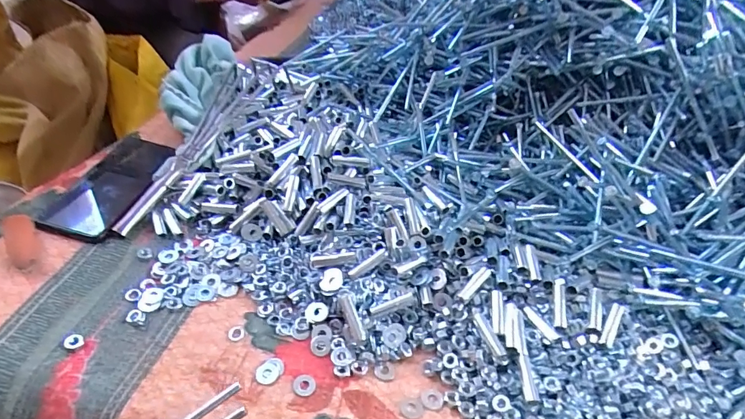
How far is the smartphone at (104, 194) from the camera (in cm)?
48.0
